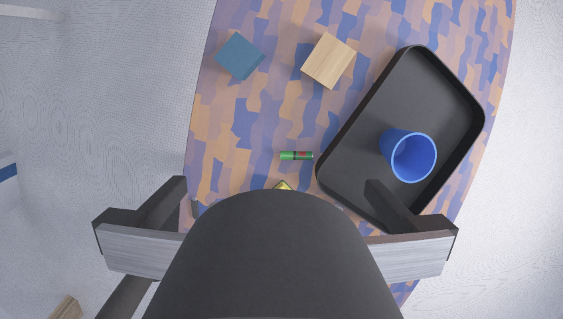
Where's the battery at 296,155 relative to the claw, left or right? Right
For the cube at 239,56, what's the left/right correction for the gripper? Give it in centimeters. 5.0 centimeters left
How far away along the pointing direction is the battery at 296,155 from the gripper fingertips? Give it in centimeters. About 24.9 centimeters
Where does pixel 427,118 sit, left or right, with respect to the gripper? Right
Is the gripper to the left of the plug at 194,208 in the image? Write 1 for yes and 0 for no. 0
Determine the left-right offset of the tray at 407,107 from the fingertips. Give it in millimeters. 211 millimeters right
